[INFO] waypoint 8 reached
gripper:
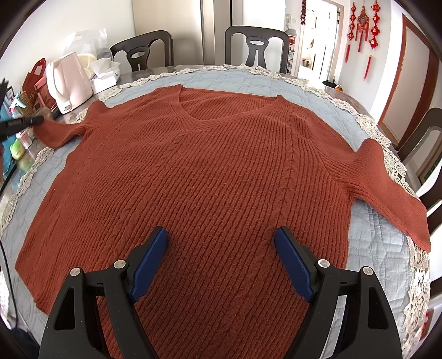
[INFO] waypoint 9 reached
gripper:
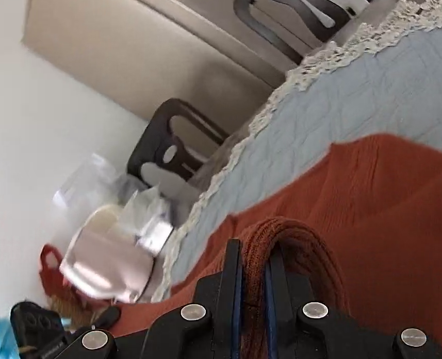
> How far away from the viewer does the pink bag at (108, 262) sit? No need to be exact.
That's 0.71 metres.
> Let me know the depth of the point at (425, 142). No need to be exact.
Around 0.19 metres.
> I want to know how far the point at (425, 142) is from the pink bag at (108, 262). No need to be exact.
Close to 0.70 metres.
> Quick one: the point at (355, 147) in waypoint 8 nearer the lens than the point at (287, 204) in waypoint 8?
no
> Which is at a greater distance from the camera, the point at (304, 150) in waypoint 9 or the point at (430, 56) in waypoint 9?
It's the point at (304, 150) in waypoint 9.
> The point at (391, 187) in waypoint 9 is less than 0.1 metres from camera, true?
no
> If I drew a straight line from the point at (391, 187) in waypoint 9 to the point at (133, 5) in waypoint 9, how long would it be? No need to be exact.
The distance is about 1.16 metres.
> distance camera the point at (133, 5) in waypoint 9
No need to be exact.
It's about 1.04 metres away.
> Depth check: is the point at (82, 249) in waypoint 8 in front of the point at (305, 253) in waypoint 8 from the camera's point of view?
no
